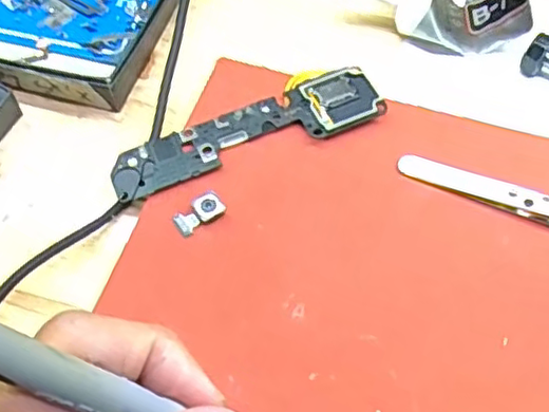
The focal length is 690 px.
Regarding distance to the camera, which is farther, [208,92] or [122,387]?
[208,92]

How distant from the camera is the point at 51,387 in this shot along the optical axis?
14.9cm

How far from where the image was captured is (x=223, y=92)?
28.8cm

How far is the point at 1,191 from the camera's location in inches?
10.92

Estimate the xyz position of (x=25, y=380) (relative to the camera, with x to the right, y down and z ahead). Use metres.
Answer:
(-0.052, 0.037, 0.145)

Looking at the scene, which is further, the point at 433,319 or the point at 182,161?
the point at 182,161

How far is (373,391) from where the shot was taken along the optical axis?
222 mm

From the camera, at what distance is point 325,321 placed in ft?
0.772

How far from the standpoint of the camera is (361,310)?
0.778 feet

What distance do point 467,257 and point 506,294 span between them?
18mm

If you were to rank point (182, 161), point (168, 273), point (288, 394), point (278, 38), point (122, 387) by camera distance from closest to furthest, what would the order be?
1. point (122, 387)
2. point (288, 394)
3. point (168, 273)
4. point (182, 161)
5. point (278, 38)

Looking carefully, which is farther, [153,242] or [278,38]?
[278,38]

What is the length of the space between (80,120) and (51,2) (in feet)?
0.217

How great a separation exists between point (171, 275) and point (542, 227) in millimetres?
135

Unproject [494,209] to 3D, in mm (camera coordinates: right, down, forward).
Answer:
(81, 1, 254)

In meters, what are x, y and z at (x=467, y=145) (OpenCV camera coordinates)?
(0.076, -0.024, 0.273)

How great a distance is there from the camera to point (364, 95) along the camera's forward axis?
0.277m

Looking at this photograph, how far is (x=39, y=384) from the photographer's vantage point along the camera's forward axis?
14.7cm

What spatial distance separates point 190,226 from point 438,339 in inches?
3.80

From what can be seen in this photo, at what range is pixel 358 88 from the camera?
0.279 meters

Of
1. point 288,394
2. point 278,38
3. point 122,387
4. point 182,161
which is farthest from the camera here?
point 278,38

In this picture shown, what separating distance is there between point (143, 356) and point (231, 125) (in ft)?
0.422

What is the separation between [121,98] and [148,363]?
15.1 centimetres
